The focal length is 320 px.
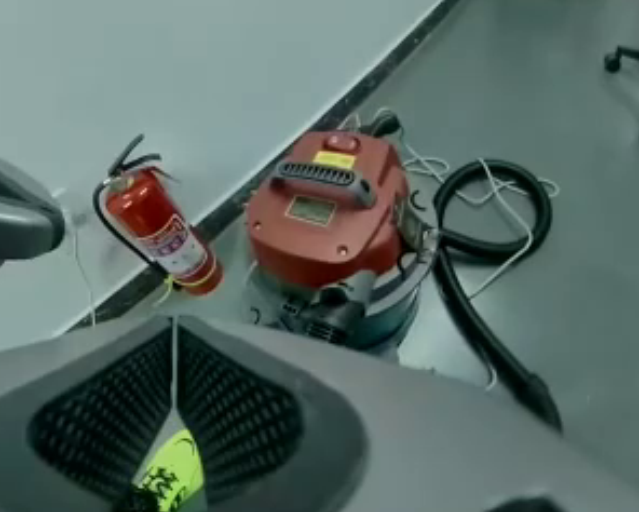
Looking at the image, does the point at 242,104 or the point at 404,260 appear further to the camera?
the point at 242,104

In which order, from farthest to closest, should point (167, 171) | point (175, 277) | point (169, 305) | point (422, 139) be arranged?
point (422, 139) → point (169, 305) → point (175, 277) → point (167, 171)

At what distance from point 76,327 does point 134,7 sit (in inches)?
33.84

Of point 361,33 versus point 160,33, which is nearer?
point 160,33

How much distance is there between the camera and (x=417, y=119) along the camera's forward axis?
1.10 m

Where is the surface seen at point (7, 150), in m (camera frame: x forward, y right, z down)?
(0.389, -0.563, -0.168)

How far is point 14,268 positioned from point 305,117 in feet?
3.05

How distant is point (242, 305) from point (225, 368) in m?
0.80

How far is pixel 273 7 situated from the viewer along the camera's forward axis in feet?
2.19

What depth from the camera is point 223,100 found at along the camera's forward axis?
0.71 m

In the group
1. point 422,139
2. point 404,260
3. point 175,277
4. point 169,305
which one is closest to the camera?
point 404,260

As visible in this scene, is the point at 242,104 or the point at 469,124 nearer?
the point at 242,104

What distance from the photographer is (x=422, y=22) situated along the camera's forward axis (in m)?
1.24

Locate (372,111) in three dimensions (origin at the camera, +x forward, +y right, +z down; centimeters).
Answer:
(114.2, 21.3, -49.2)

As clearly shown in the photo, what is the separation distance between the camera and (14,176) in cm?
12.9

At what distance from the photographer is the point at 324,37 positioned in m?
0.86

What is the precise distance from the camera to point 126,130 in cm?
56.4

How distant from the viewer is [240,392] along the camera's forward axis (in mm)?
94

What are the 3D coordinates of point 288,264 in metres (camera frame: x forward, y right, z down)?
(0.438, -0.039, 0.012)

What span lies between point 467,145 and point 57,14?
1.13 m

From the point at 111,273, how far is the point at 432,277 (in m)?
0.80

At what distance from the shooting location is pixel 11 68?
12.35 inches

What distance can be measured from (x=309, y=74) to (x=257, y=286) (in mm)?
689
